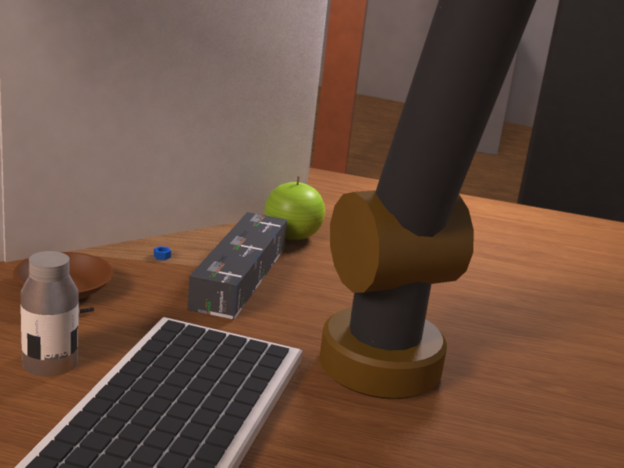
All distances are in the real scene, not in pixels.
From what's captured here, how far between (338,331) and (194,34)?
363mm

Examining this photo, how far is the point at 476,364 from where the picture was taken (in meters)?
0.788

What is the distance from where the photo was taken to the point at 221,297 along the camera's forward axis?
0.810 metres

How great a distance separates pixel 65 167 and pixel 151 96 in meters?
0.115

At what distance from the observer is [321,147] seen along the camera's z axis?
2.917 m

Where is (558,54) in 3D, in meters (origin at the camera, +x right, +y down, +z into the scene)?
(0.616, -0.450, 2.205)

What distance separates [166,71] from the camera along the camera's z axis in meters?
0.908

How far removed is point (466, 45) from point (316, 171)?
667 millimetres

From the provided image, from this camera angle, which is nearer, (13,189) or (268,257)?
(13,189)

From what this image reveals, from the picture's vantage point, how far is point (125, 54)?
0.872 m

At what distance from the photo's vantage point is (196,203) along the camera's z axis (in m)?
0.992

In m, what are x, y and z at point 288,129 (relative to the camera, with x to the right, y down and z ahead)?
(-0.027, -0.123, 1.035)

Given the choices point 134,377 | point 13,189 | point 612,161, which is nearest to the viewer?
point 134,377

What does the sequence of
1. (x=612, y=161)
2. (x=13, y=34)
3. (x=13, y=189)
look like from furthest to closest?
(x=612, y=161)
(x=13, y=189)
(x=13, y=34)

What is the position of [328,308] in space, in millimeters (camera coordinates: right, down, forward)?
(16, 73, 858)

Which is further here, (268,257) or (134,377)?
(268,257)

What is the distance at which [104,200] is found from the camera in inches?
36.15

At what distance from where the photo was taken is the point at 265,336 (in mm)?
794

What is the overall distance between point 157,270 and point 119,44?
0.227 meters

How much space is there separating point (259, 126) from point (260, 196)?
3.47 inches

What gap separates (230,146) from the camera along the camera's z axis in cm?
99.2

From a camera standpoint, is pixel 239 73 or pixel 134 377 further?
pixel 239 73

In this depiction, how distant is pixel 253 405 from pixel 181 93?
1.294ft
